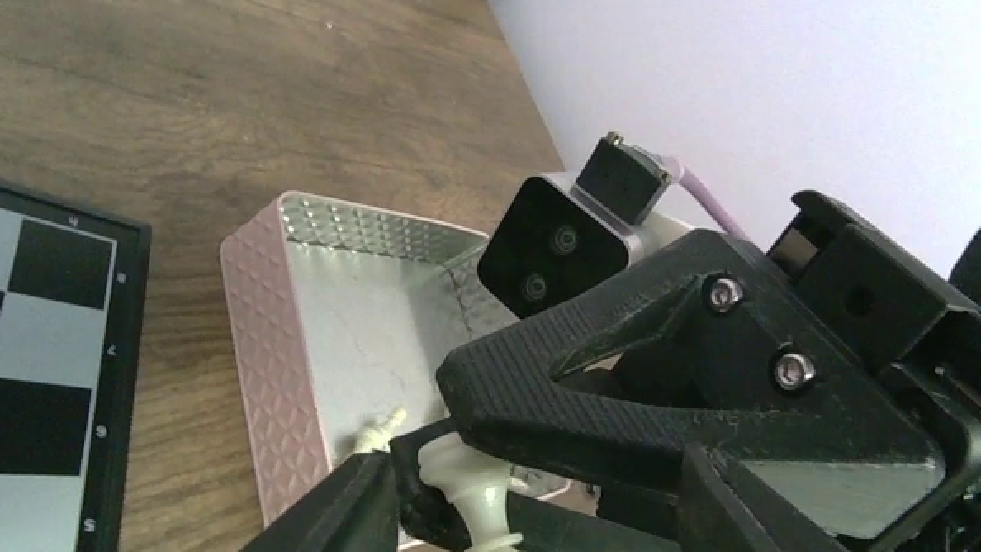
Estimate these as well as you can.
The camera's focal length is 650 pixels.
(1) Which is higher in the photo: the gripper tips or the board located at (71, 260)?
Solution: the board located at (71, 260)
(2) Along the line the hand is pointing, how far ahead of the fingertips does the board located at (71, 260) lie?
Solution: approx. 15.3 cm
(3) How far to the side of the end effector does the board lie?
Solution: 18.1 cm left
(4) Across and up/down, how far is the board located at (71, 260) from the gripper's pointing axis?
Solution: 18.1 cm left; 3.5 cm down
